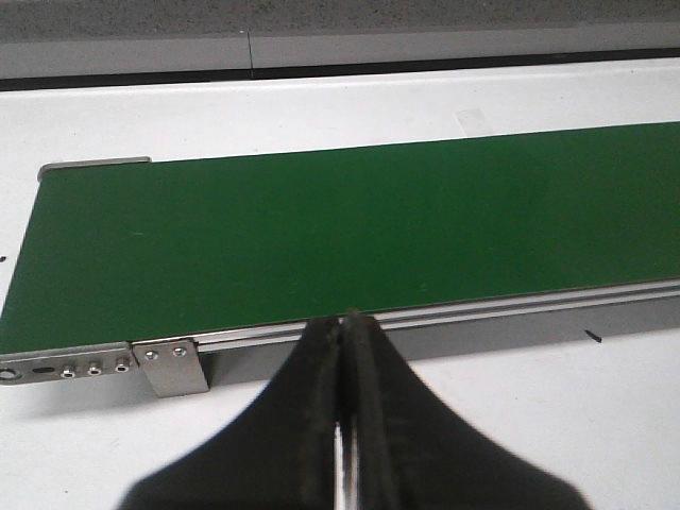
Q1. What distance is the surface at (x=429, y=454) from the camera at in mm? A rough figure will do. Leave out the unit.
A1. 66

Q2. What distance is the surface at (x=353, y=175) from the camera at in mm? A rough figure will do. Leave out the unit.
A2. 391

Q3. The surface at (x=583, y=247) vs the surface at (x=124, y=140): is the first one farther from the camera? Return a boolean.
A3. false

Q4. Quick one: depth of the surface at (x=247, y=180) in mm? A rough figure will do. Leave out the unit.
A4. 384

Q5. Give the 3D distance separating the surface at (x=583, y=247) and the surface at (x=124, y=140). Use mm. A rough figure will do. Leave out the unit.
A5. 413

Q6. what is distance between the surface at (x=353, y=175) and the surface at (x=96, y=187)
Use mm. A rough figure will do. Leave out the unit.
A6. 185

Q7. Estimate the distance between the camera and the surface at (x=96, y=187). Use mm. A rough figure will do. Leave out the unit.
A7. 373

